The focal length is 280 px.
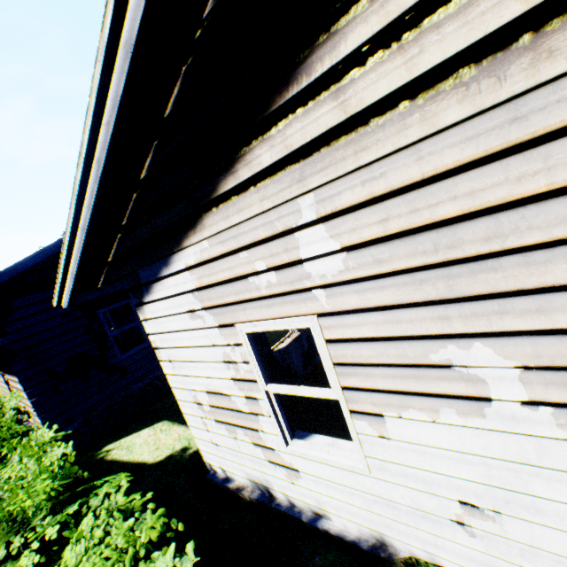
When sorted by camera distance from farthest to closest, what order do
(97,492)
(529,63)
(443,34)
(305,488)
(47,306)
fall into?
(47,306)
(305,488)
(97,492)
(443,34)
(529,63)

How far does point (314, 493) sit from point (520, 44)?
13.2 ft

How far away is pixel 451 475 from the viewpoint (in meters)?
2.13

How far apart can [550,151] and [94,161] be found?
324cm

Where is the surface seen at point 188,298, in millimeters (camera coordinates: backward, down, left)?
(-3379, 174, 1135)

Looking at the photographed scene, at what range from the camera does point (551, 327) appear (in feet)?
4.91

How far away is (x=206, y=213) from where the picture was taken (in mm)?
2715

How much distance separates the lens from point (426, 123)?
1515 mm

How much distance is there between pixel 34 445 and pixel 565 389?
176 inches

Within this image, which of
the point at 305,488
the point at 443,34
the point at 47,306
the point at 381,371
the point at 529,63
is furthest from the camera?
the point at 47,306

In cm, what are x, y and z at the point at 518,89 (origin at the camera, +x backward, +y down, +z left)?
(-128, -88, -106)

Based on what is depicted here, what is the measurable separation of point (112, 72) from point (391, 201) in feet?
7.01

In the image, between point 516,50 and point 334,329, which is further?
point 334,329

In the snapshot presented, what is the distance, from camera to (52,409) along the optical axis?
7.05 metres

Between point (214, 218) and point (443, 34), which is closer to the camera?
point (443, 34)

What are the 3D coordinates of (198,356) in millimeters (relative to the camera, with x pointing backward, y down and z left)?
(-3688, 951, 1100)

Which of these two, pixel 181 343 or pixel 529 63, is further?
pixel 181 343

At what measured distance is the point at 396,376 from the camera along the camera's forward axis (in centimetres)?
212

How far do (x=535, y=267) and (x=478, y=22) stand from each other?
1.18 m

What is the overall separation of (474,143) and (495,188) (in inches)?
9.9

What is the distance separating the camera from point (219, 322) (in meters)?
3.19

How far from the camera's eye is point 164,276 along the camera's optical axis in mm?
3527

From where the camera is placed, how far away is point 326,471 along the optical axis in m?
2.97
